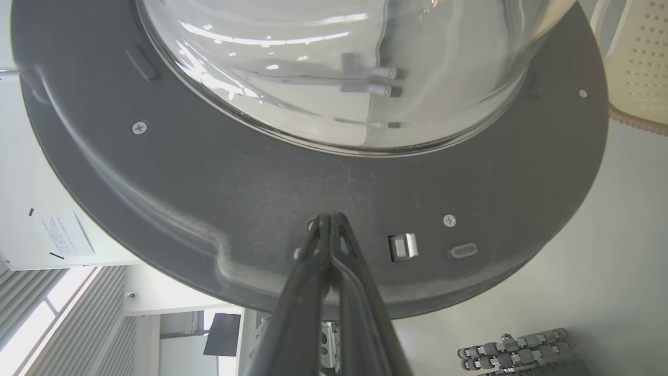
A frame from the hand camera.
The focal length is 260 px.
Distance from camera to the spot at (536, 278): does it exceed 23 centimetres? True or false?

true

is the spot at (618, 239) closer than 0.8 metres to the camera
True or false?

true

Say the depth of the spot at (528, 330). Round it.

about 53 centimetres

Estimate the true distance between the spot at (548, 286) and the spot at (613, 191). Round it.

about 21 centimetres

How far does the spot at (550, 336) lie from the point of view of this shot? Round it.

about 46 centimetres

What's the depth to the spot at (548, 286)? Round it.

about 49 centimetres

